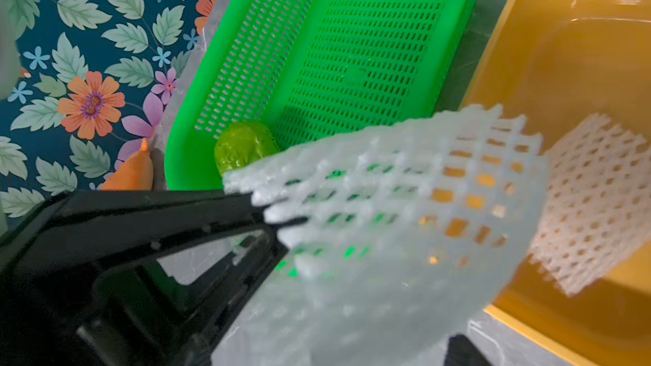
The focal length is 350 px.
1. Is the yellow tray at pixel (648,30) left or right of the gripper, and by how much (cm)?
24.2 cm to the right
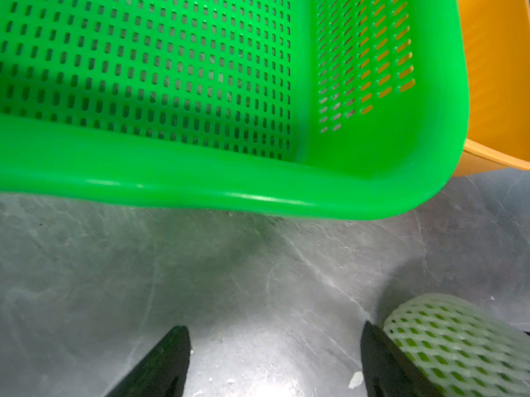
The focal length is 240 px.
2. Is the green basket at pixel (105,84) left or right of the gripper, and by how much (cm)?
10.2 cm to the left
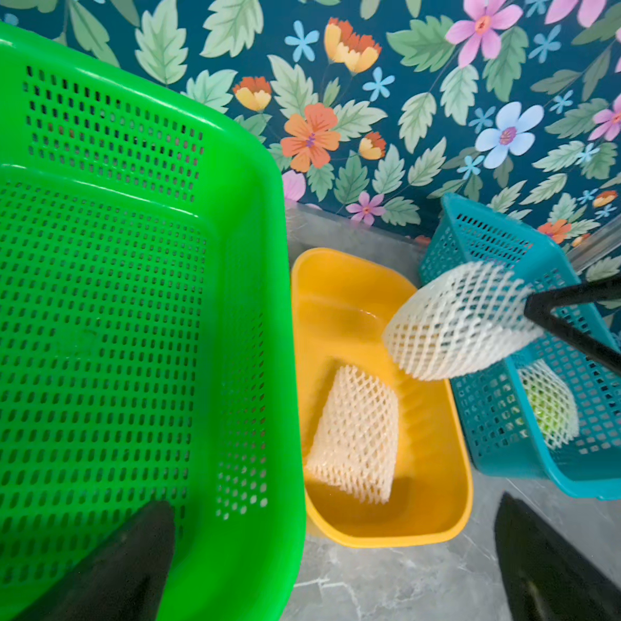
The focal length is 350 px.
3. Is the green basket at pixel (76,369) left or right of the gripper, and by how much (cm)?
19.1 cm to the left
